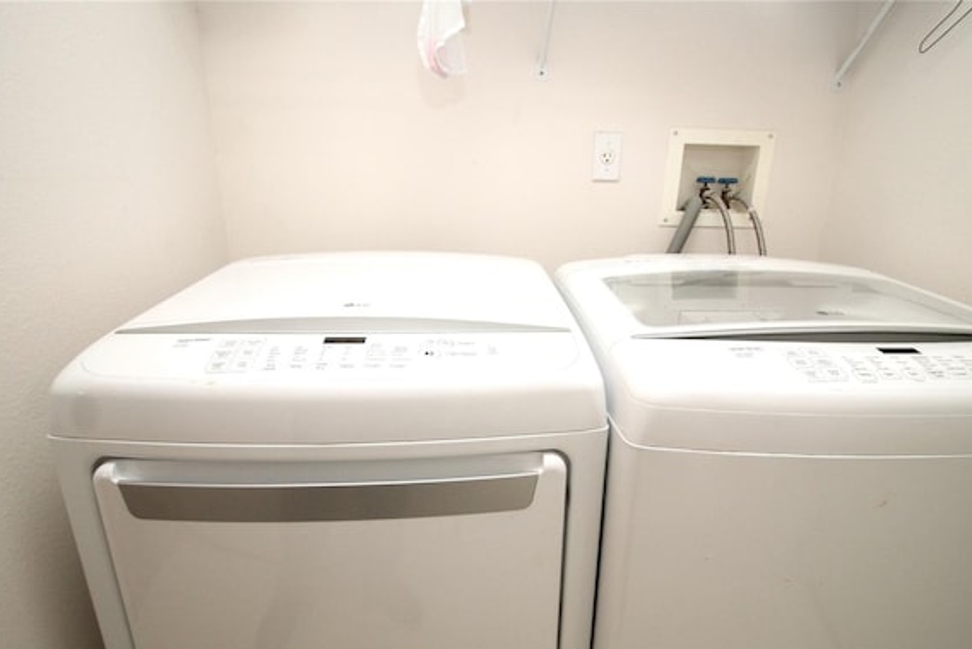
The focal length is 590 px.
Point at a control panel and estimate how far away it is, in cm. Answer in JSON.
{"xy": [346, 351], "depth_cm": 65.0}
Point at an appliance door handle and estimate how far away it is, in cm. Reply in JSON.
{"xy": [314, 495], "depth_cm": 62.7}
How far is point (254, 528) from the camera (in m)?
0.640
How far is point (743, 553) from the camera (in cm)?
66.1
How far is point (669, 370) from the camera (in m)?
0.625
